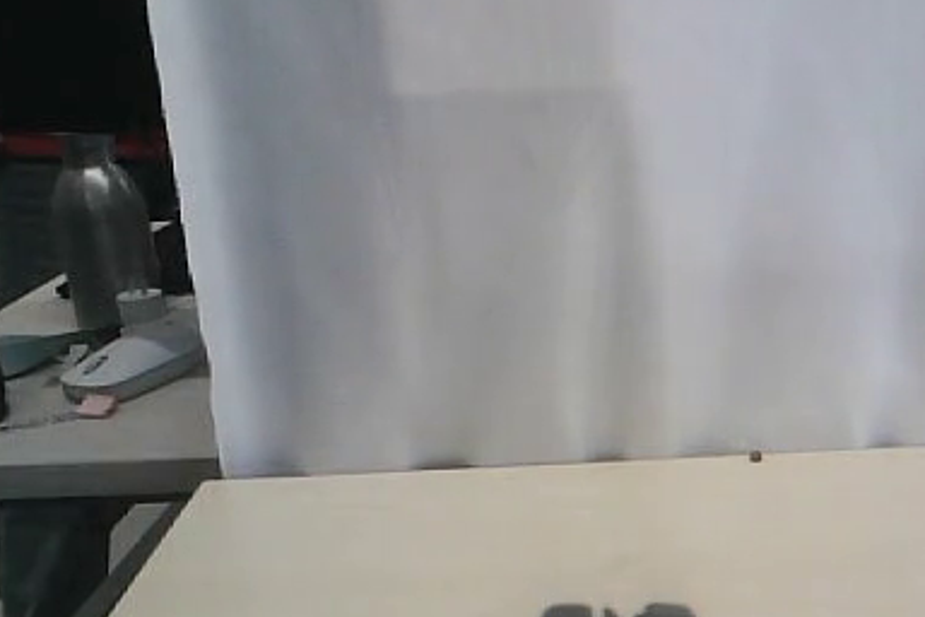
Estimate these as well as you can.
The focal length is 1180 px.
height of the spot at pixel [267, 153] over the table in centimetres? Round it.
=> 18 cm
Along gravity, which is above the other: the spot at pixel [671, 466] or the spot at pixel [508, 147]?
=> The spot at pixel [508, 147]
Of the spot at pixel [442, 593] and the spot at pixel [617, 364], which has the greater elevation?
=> The spot at pixel [617, 364]
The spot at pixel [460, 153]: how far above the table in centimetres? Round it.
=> 18 cm
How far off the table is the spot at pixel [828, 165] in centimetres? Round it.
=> 17 cm
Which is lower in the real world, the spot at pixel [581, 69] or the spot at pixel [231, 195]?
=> The spot at pixel [231, 195]
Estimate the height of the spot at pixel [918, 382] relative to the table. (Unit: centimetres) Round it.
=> 4 cm
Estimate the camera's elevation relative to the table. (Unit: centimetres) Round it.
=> 29 cm
